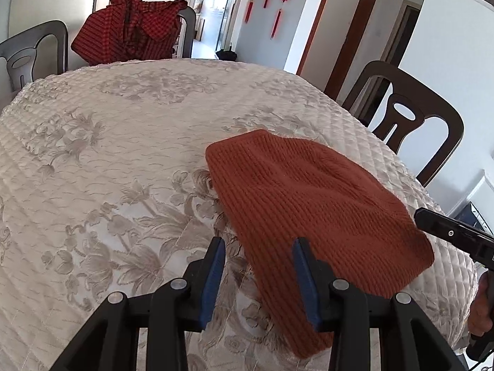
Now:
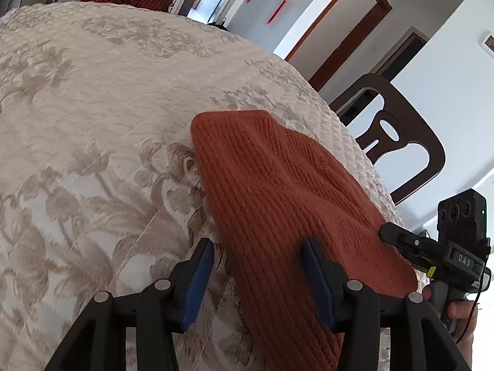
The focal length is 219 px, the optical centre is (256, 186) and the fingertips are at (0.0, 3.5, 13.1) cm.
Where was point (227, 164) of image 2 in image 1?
[232, 179]
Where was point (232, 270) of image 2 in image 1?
[248, 256]
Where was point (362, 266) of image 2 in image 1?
[362, 240]
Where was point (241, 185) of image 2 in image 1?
[244, 193]
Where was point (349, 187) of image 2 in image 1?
[350, 174]
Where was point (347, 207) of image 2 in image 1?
[347, 191]
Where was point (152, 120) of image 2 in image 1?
[178, 156]
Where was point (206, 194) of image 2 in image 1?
[221, 203]
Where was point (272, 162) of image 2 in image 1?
[269, 168]
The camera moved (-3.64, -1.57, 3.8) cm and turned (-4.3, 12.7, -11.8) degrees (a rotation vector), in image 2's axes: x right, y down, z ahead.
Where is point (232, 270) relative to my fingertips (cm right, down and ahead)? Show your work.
Same point in image 1: (248, 256)
Lens distortion: small
Without the rotation = (248, 256) rotated by (4.3, -12.7, 11.8) degrees = (186, 233)
Parallax in x = 186 - 232 = -46 px
Pixels from centre = 186 - 256 = -70 px
Depth = (focal length * move right - pixels from centre * move ahead) / parallax = (219 * (-3.64) - (-70) * 3.8) / (-46) = (-797.16 - (-266)) / (-46) = -531.16 / (-46) = 11.5 cm
Right of the camera ~ -1.4 cm
Down from the camera ~ 4.6 cm
From the fingertips = (right, down, depth) - fingertips = (-1.4, 4.6, 11.5) - (0.0, 3.5, 13.1) = (-1.4, 1.1, -1.6) cm
If I closed now, would that point be between the fingertips? yes
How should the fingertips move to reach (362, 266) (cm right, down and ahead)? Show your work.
Same point in image 1: (362, 240)
Lens distortion: significant, but it mostly cancels in the depth
Without the rotation = (362, 240) rotated by (4.3, -12.7, 11.8) degrees = (296, 234)
Parallax in x = 296 - 362 = -66 px
Pixels from centre = 296 - 256 = 40 px
Depth = (focal length * move right - pixels from centre * move ahead) / parallax = (219 * (-3.64) - 40 * 3.8) / (-66) = (-797.16 - 152) / (-66) = -949.16 / (-66) = 14.4 cm
Right of the camera ~ 8.0 cm
Down from the camera ~ 6.0 cm
From the fingertips = (right, down, depth) - fingertips = (8.0, 6.0, 14.4) - (0.0, 3.5, 13.1) = (8.0, 2.5, 1.3) cm
If I closed now, would that point be between the fingertips? no
